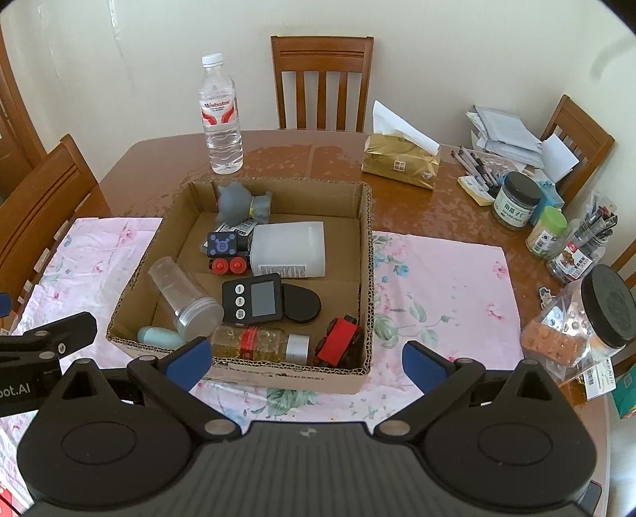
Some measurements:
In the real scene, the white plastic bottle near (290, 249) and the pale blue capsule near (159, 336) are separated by 16.5 cm, point to point.
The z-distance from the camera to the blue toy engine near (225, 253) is 32.8 cm.
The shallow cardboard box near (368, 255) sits 29.1 cm from the camera.
